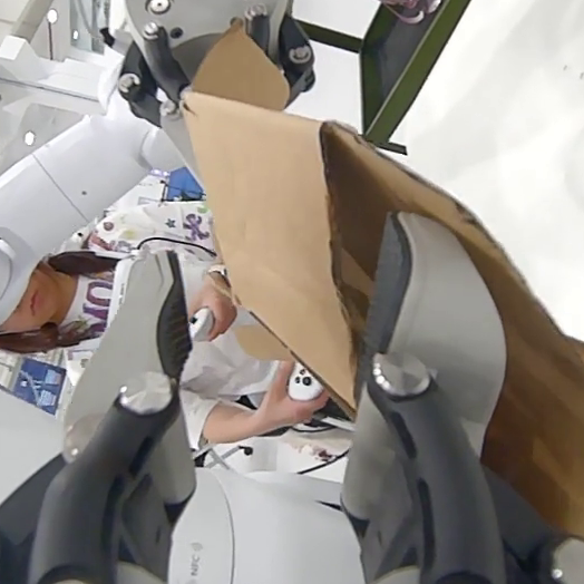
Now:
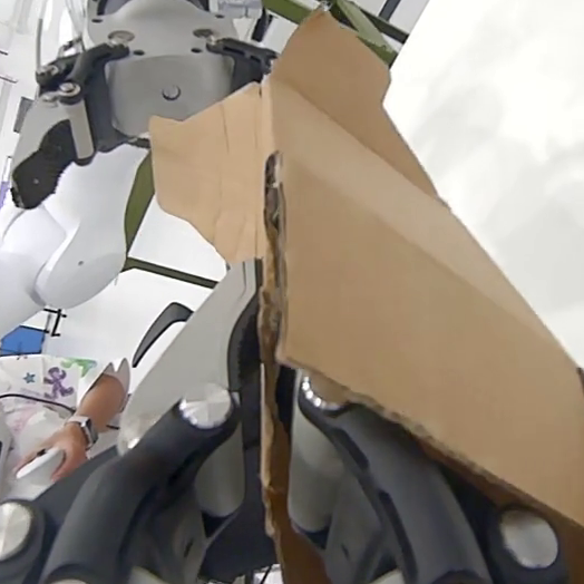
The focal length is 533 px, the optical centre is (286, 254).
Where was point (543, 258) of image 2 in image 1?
out of view
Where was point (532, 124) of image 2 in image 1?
out of view
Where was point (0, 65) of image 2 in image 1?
out of view
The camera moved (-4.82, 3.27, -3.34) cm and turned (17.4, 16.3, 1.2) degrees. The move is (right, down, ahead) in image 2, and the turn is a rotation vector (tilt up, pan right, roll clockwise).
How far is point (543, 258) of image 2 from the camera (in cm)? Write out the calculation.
Match in image 1: out of view, so can't triangulate
Depth ≈ 36.9 cm
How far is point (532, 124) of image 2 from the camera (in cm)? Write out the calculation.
Match in image 1: out of view, so can't triangulate
Depth ≈ 40.2 cm
